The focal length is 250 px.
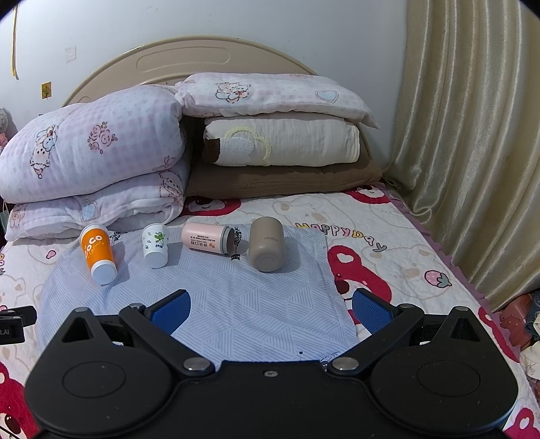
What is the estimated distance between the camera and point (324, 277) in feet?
1.804

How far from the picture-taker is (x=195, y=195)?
739mm

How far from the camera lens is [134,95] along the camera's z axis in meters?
0.529

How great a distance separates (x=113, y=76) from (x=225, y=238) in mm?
950

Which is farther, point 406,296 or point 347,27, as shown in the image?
point 347,27

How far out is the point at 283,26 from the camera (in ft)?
2.763

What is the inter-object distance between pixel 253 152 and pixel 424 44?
1.003 metres

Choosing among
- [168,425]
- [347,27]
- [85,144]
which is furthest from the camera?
[347,27]

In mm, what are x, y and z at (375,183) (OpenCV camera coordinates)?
(403, -197, 890)

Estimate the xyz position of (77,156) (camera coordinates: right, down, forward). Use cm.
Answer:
(-48.4, -19.7, 47.6)

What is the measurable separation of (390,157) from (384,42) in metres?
0.681

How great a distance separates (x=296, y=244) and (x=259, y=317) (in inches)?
8.91

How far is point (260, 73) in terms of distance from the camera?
3.024 feet

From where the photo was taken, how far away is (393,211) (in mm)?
773

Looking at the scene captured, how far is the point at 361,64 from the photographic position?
0.997m

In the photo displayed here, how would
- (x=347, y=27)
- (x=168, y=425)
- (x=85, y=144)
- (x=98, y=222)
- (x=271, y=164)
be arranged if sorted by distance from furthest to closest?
(x=347, y=27), (x=271, y=164), (x=98, y=222), (x=85, y=144), (x=168, y=425)

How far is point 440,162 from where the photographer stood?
91.2 centimetres

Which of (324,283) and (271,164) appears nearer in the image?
(324,283)

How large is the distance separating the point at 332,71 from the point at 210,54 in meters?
0.579

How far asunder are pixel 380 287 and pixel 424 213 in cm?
77.5

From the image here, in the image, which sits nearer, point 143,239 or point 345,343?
point 345,343

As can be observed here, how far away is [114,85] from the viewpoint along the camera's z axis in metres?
0.808

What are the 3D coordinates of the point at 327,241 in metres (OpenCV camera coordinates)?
(0.152, 0.018, 0.655)
